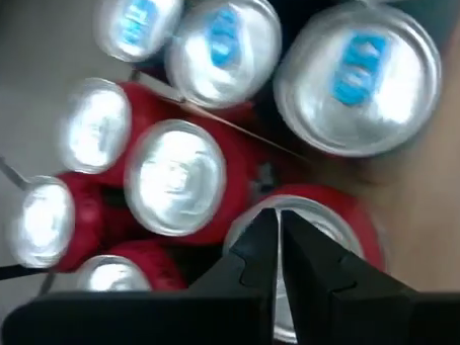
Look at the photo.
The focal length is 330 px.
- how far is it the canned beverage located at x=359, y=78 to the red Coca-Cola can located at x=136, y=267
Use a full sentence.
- The direct distance between the canned beverage located at x=359, y=78 and the red Coca-Cola can located at x=136, y=267 works out to 0.131m.
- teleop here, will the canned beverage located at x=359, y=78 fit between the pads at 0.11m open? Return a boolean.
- true
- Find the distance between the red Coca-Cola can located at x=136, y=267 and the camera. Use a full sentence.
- Relative to the camera, the red Coca-Cola can located at x=136, y=267 sits at a depth of 0.160m.
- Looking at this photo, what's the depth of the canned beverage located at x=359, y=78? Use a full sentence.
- From where the picture was taken, the canned beverage located at x=359, y=78 is about 0.110m away.
